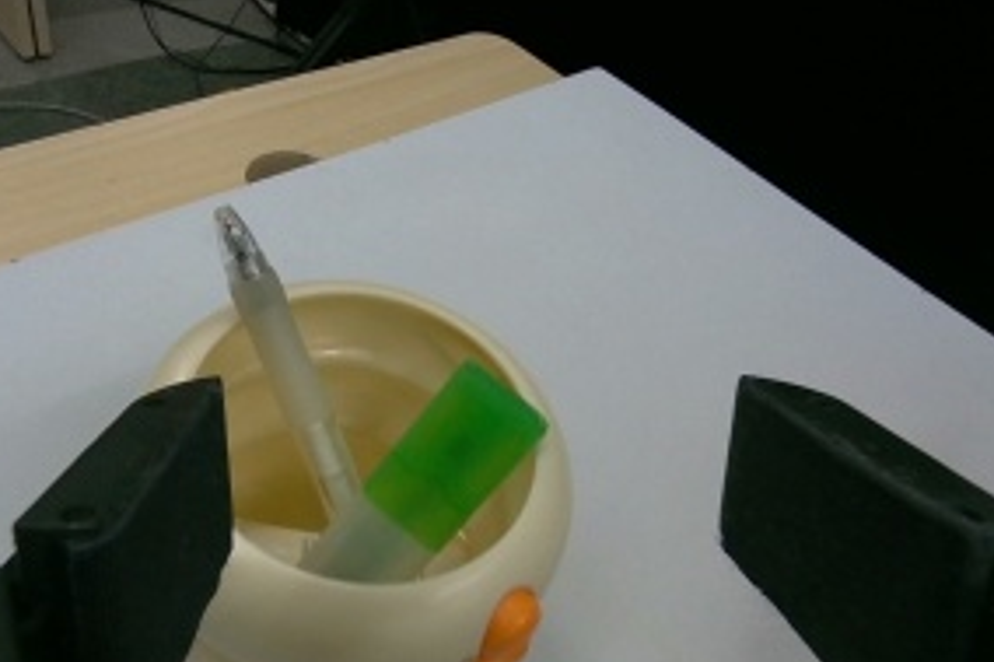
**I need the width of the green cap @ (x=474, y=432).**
2.4 centimeters or so.

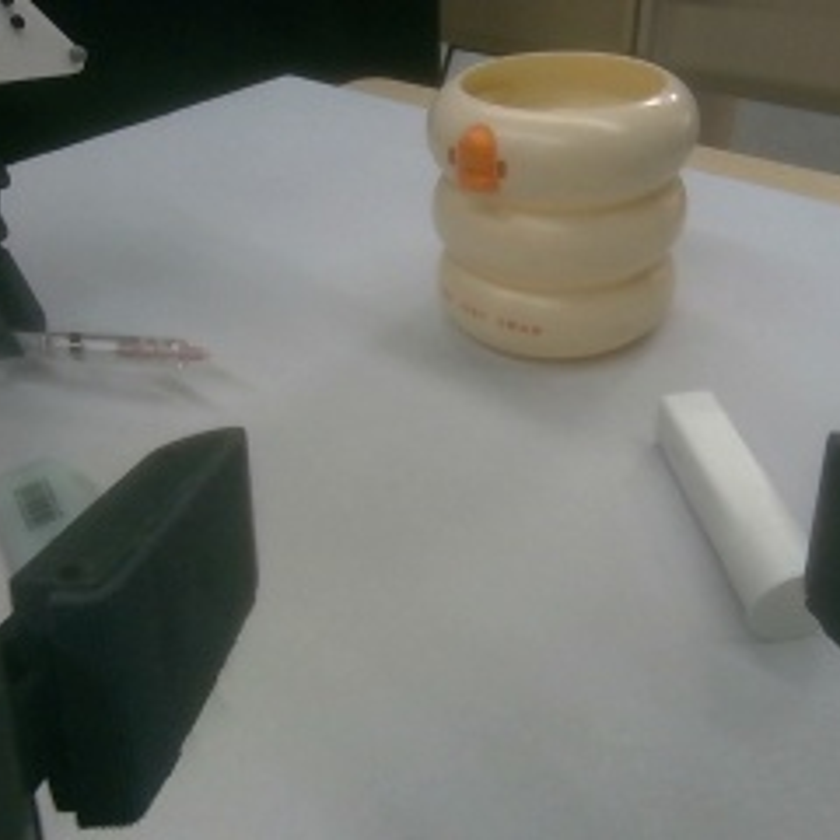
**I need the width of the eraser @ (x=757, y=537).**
2.3 centimeters or so.

